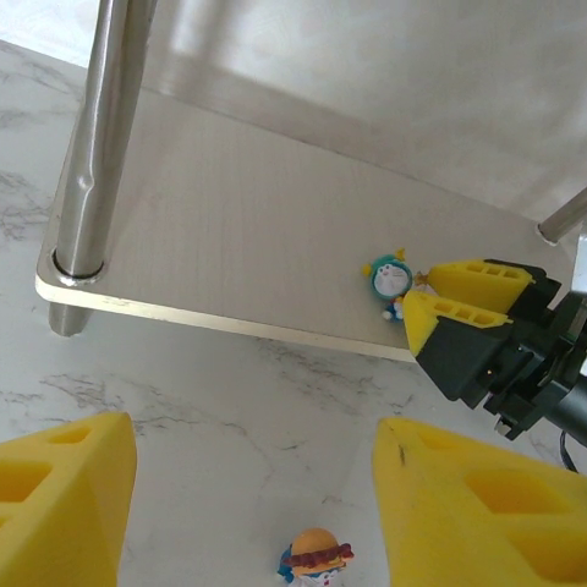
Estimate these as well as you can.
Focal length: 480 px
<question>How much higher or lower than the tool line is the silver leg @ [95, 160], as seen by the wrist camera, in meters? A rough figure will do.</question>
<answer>Up 0.02 metres</answer>
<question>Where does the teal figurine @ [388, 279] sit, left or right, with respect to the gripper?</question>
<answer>Right</answer>
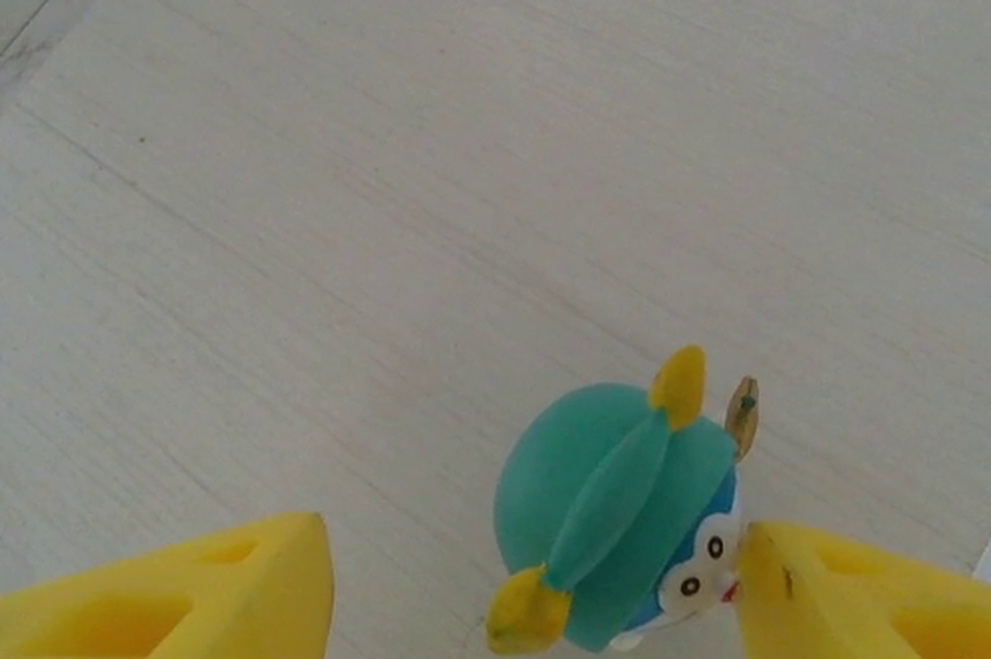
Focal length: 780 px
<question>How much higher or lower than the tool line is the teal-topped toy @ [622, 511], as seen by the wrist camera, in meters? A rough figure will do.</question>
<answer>Up 0.02 metres</answer>
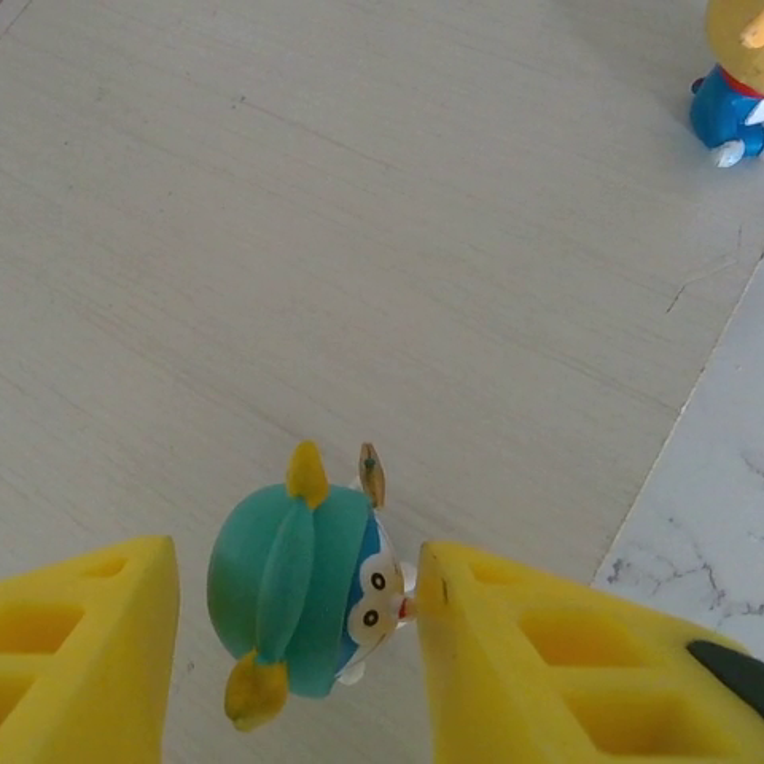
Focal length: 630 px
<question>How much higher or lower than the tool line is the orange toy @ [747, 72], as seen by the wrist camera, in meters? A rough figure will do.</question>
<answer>Up 0.07 metres</answer>
